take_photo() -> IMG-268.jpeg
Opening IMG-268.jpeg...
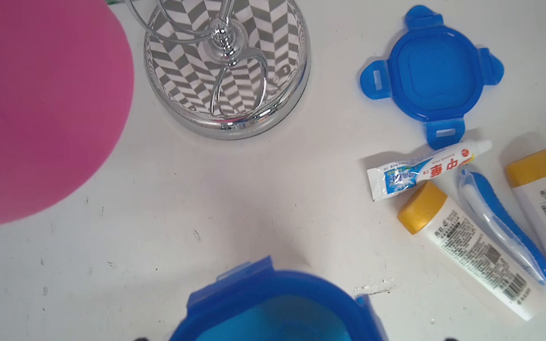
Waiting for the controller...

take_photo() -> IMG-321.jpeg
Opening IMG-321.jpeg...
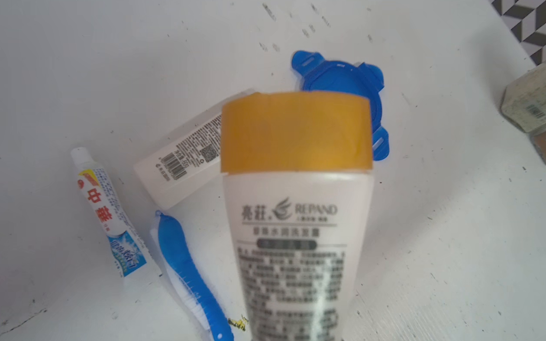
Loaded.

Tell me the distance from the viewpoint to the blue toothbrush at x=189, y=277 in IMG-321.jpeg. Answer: about 21.3 cm
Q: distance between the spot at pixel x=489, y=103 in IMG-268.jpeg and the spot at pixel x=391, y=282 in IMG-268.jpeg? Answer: about 17.6 cm
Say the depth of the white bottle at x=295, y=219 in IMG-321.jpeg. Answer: about 5.7 cm
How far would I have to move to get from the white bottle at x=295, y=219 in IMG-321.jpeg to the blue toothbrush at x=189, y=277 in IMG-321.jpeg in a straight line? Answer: about 18.1 cm
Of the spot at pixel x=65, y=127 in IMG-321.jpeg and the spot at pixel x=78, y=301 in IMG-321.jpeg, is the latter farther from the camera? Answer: no
